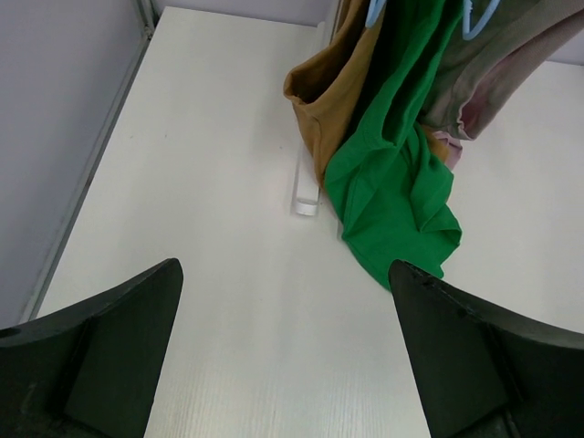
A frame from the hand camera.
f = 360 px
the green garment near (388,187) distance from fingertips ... 33.4 cm.
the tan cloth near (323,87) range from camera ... 35.5 cm.
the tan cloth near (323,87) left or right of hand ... Right.
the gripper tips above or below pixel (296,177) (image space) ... Below.
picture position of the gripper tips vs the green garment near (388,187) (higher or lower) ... Lower.
